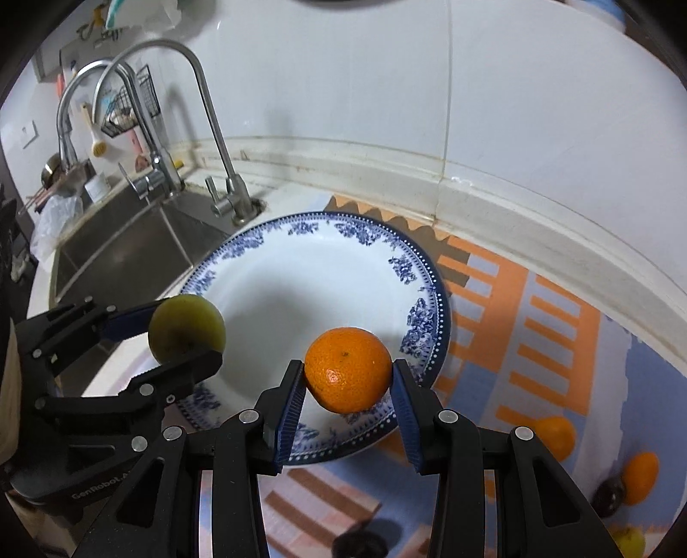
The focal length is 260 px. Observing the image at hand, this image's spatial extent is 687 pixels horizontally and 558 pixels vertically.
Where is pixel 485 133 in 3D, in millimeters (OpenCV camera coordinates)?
(117, -137, 171)

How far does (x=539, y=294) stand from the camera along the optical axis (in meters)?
0.180

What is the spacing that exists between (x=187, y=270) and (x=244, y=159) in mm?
211

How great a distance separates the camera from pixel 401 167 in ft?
0.793

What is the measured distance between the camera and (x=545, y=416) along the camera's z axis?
12.3 cm

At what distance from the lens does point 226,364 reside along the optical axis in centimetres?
16.7

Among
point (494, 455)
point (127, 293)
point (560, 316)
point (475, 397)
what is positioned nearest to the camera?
point (494, 455)

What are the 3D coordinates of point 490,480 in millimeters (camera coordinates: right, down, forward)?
(81, 105, 106)

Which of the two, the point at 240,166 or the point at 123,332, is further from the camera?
the point at 240,166

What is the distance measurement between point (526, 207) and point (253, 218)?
30.5 centimetres

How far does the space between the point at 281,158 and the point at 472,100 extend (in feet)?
0.833

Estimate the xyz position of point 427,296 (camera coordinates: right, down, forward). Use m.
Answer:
(0.055, 0.001, 0.178)

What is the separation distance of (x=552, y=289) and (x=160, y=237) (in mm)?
505

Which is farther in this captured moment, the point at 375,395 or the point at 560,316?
the point at 560,316

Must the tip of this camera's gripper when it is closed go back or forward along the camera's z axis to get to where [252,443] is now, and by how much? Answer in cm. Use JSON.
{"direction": "back", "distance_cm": 6.1}

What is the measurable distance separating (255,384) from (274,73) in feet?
1.100

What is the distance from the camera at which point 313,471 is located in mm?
124

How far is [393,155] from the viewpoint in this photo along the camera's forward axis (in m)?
0.241

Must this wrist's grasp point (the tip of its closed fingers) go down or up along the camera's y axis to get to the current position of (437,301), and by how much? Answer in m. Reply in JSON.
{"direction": "up", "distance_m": 0.032}

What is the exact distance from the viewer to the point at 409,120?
203mm

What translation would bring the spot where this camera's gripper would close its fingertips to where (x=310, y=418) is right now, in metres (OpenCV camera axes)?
(-0.022, 0.033, 0.008)

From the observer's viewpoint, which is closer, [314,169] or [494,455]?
[494,455]

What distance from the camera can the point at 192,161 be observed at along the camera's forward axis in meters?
0.458

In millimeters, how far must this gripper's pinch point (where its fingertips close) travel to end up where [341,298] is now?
75

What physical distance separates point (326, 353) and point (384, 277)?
10.5cm

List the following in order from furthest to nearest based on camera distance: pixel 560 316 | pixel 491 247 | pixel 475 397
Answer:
1. pixel 491 247
2. pixel 560 316
3. pixel 475 397

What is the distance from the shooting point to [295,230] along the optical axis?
0.244 m
